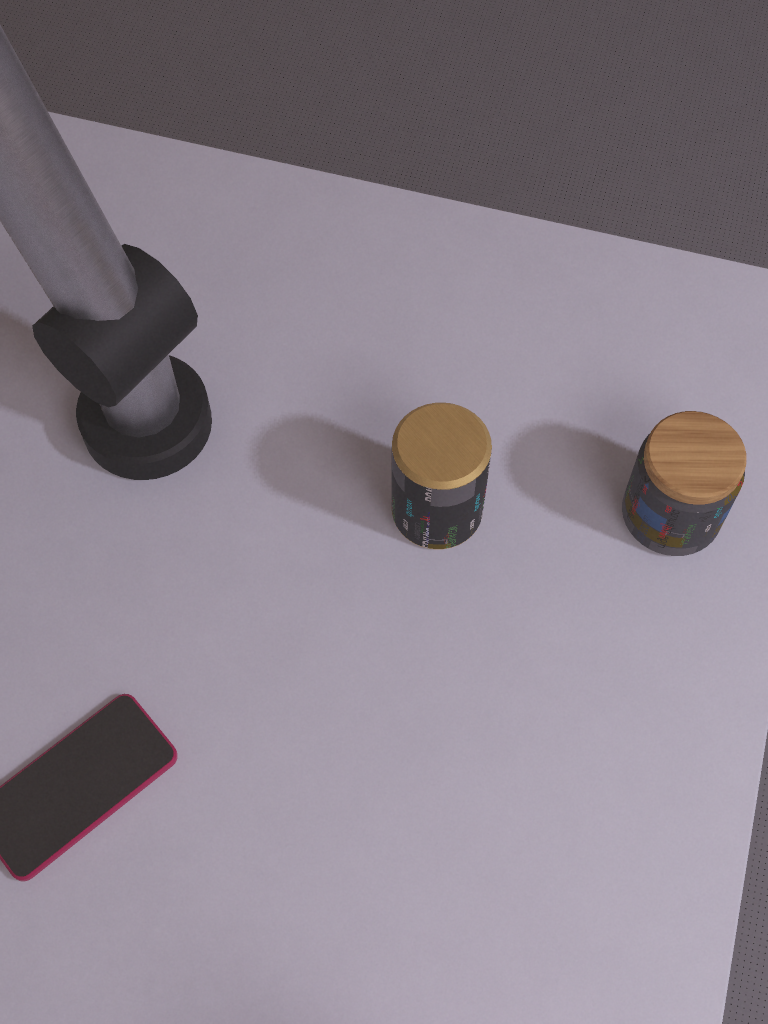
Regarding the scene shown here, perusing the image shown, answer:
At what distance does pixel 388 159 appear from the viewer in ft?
7.492

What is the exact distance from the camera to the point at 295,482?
3.500ft

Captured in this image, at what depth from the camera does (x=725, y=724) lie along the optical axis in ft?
3.187

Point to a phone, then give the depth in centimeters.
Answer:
[79,784], 94.4 centimeters

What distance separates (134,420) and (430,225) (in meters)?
0.348

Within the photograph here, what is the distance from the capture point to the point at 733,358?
1.121 metres

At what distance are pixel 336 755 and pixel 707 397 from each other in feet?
1.442

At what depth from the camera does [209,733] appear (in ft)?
3.181

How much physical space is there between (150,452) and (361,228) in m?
0.307

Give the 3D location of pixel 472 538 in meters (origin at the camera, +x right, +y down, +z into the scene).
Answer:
(0.071, 0.021, 1.043)

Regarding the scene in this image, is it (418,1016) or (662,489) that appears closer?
(418,1016)

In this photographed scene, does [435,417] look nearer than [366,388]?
Yes

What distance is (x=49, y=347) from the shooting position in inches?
37.55

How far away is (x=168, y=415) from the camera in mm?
1041

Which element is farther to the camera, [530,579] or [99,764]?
[530,579]

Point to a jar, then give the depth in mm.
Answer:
(684, 483), 950 mm

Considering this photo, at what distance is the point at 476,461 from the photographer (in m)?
0.949

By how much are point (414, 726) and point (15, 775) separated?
29.5cm

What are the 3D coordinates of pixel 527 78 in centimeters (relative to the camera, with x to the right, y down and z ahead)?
(26.2, -79.2, 237.1)
